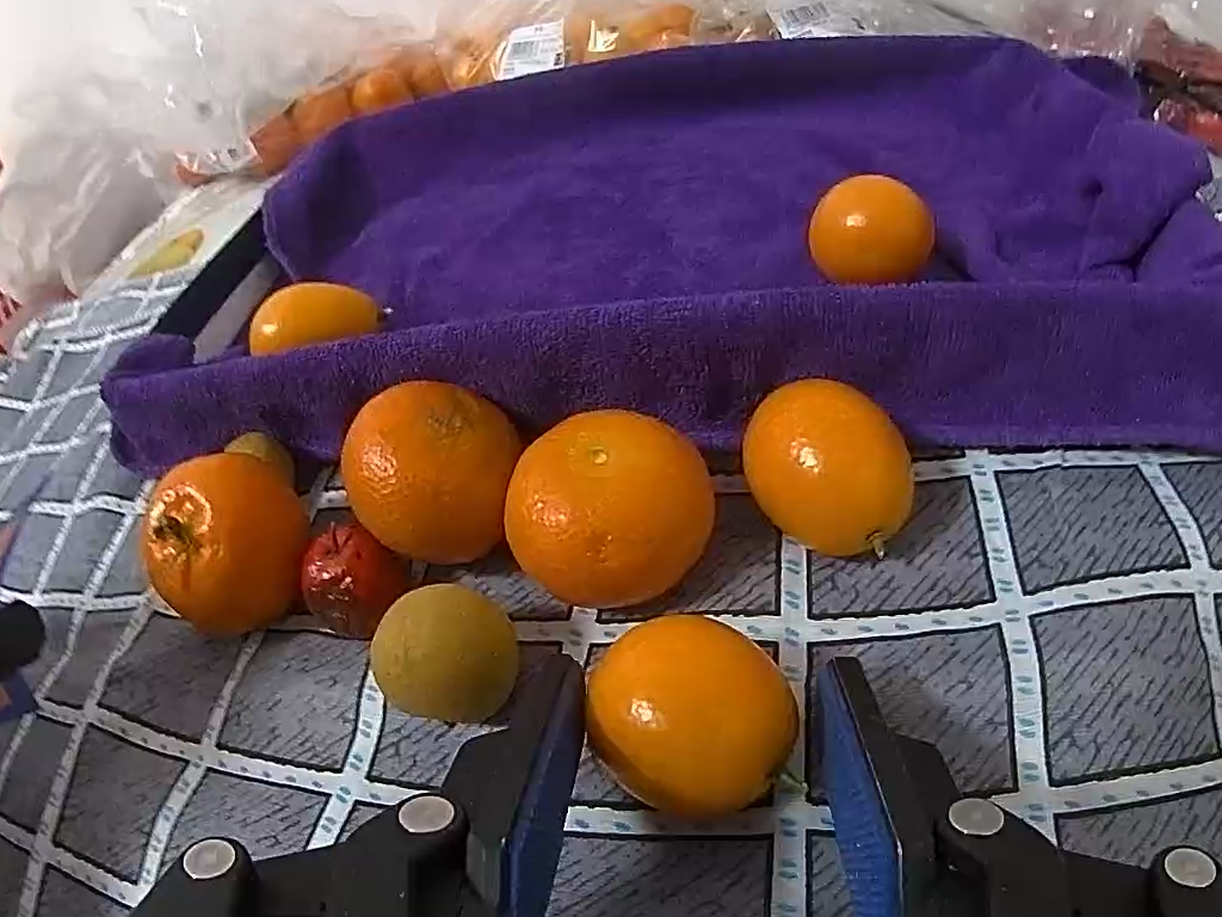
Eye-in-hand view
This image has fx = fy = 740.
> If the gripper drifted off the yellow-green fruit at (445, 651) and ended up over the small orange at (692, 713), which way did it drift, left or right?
Right
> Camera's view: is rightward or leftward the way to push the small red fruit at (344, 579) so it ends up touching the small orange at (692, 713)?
Rightward
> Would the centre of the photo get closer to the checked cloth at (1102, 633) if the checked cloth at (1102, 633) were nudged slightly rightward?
No
